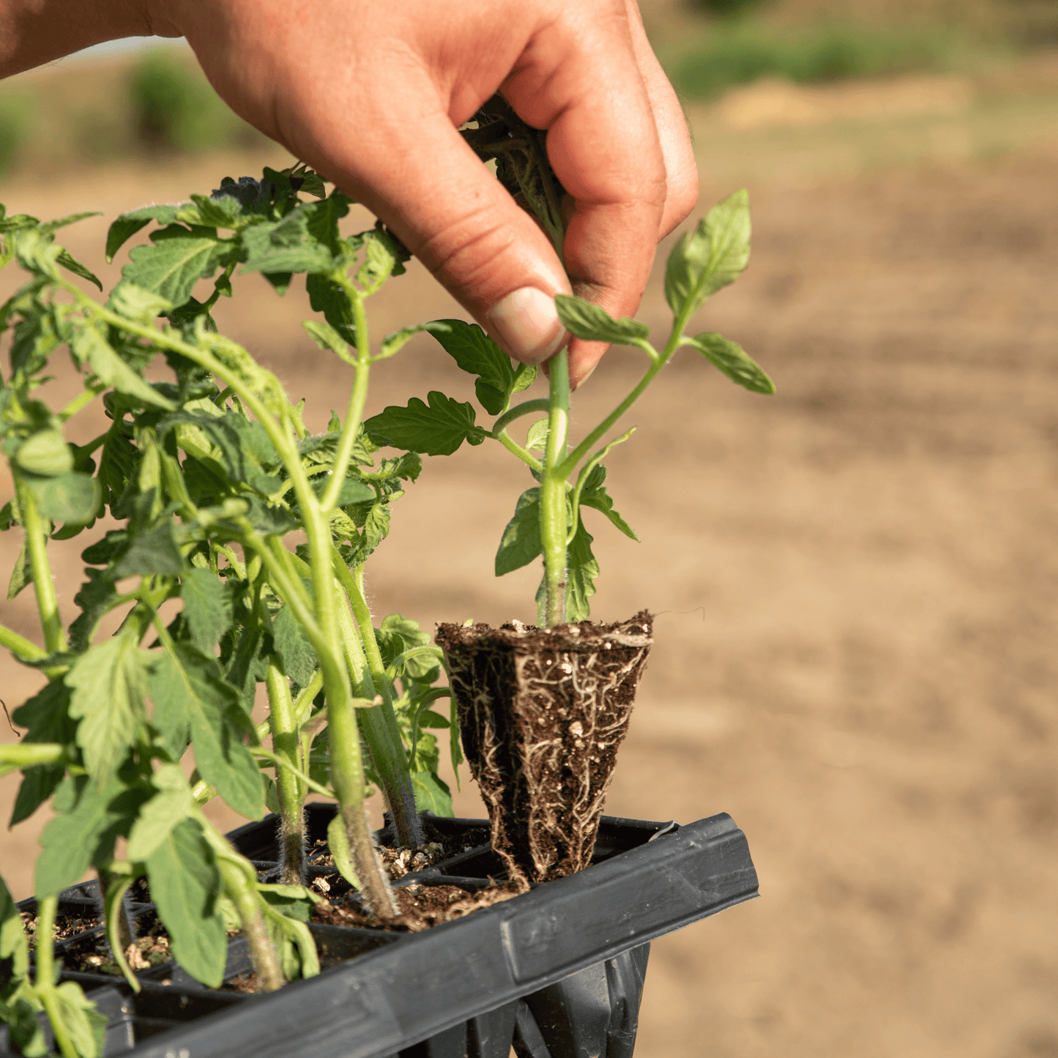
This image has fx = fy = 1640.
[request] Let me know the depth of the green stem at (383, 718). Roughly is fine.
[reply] Depth: 378 millimetres.
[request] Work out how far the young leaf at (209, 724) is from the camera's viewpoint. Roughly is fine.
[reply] Maybe 291 millimetres.
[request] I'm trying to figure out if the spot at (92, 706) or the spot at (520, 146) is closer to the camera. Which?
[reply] The spot at (92, 706) is in front.
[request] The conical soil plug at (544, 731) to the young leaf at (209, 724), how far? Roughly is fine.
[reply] 79 millimetres
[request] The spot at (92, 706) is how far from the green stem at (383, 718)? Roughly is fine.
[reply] That's roughly 107 millimetres.
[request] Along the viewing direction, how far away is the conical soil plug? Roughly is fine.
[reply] Roughly 343 millimetres.
